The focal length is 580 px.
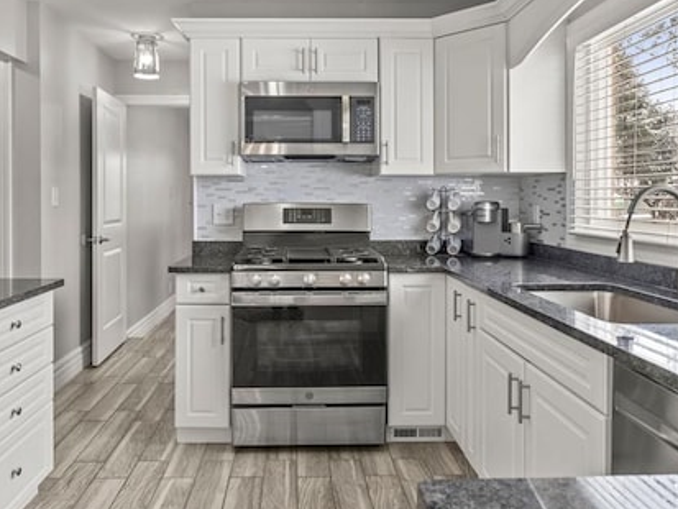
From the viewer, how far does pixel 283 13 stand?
351 centimetres

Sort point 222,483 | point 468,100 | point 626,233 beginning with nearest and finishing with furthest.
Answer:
point 626,233 < point 222,483 < point 468,100

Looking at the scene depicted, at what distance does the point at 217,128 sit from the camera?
10.3ft

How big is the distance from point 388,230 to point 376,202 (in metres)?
0.18

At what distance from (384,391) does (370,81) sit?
164 cm

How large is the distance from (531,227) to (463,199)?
425 mm

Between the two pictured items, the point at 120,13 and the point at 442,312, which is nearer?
the point at 442,312

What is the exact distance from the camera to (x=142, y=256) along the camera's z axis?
17.4 feet

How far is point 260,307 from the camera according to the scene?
2831 mm

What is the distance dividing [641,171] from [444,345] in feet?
3.93

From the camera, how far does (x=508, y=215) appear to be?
11.5 ft

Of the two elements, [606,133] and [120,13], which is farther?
[120,13]

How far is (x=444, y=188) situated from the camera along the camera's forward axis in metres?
3.51

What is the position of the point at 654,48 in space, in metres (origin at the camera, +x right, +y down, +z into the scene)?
(1.25, -0.82, 2.33)

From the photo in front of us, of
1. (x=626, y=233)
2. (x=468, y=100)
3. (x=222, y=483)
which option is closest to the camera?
(x=626, y=233)

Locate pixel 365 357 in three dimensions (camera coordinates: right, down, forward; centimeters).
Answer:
(13, 50, 291)

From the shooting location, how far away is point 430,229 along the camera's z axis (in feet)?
11.2

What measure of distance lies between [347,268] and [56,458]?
165 centimetres

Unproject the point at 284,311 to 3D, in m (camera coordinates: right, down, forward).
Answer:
(-0.27, 0.27, 2.84)

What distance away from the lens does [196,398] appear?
2.96 meters

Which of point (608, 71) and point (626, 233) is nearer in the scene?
point (626, 233)

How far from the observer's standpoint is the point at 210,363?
2942 mm

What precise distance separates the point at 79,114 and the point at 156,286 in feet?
7.06
